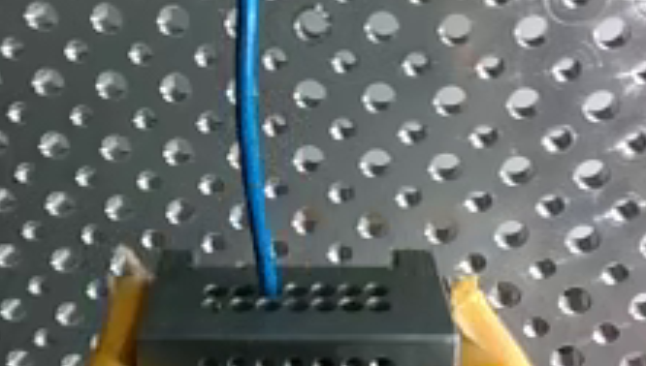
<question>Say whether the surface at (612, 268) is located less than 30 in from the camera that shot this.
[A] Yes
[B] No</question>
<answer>A</answer>
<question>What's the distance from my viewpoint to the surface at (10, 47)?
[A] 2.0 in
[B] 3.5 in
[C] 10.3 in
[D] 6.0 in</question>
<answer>C</answer>
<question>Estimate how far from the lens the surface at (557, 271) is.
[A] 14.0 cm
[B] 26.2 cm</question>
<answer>B</answer>
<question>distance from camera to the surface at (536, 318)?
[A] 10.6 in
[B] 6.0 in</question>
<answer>A</answer>
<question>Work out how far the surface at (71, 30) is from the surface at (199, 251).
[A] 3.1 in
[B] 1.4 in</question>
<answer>A</answer>
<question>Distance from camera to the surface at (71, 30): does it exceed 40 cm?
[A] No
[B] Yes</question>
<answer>A</answer>
